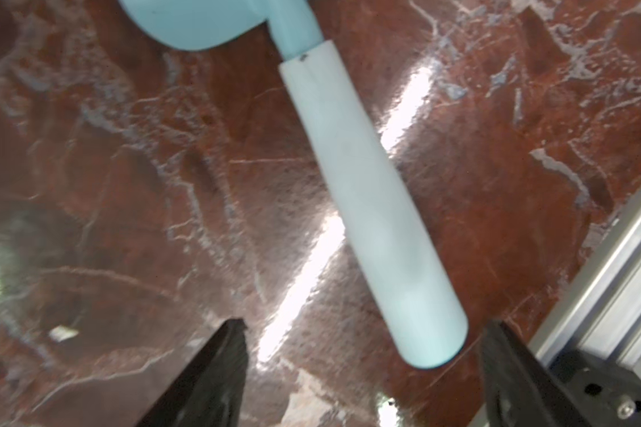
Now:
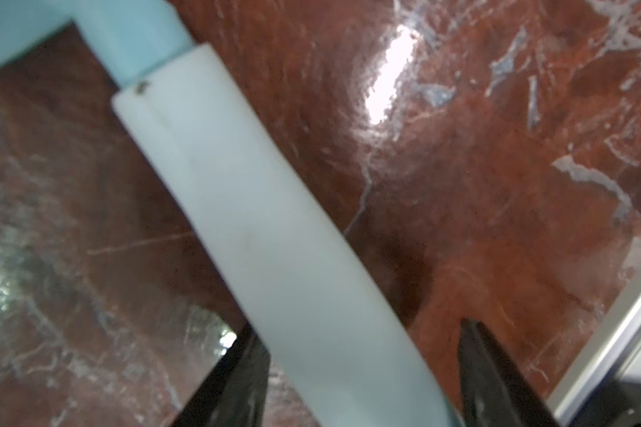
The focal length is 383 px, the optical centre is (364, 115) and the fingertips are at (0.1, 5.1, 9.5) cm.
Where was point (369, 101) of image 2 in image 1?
[411, 90]
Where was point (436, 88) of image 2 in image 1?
[454, 87]
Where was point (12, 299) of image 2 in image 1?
[181, 184]
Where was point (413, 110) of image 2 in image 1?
[439, 99]
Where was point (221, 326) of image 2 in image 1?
[295, 231]
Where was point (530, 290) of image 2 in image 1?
[510, 250]
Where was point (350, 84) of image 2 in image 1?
[401, 77]
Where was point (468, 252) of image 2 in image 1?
[466, 209]
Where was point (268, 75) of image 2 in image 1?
[355, 64]
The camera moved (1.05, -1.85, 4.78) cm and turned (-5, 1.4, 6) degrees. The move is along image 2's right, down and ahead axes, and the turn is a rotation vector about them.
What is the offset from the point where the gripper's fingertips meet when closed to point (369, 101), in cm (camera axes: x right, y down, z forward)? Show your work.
In image 1: (411, 90)
Lens distortion: small
Corrected for the turn = (411, 90) rotated by (5, -1.4, -6) degrees = (397, 52)
Parallax in y = 52 - 101 = -49 px
Pixels from centre = 52 - 115 = -63 px
Depth = (focal length × move down - pixels from centre × move ahead) / parallax = (383 × (-1.85) - (-63) × 4.78) / (-49) = (-708.55 - (-301.14)) / (-49) = -407.41 / (-49) = 8.3 cm
Right of the camera = (x - centre x) × depth / focal length = (369 - 364) × 8.3 / 383 = 0.1 cm
Down from the camera = (y - centre y) × depth / focal length = (101 - 115) × 8.3 / 383 = -0.3 cm
Offset = (right, down, depth) - fingertips = (0.1, -0.3, 8.3) - (0.1, 5.1, 9.5) = (0.0, -5.4, -1.2) cm
Between the fingers? no
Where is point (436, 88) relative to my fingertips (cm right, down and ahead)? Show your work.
In image 1: (454, 87)
Lens distortion: small
Corrected for the turn = (454, 87) rotated by (5, -1.4, -6) degrees = (440, 45)
Parallax in y = 45 - 88 = -43 px
Pixels from centre = 45 - 115 = -70 px
Depth = (focal length × move down - pixels from centre × move ahead) / parallax = (383 × (-1.85) - (-70) × 4.78) / (-43) = (-708.55 - (-334.6)) / (-43) = -373.95 / (-43) = 8.7 cm
Right of the camera = (x - centre x) × depth / focal length = (436 - 364) × 8.7 / 383 = 1.6 cm
Down from the camera = (y - centre y) × depth / focal length = (88 - 115) × 8.7 / 383 = -0.6 cm
Offset = (right, down, depth) - fingertips = (1.6, -0.6, 8.7) - (0.1, 5.1, 9.5) = (1.5, -5.7, -0.8) cm
Between the fingers? no
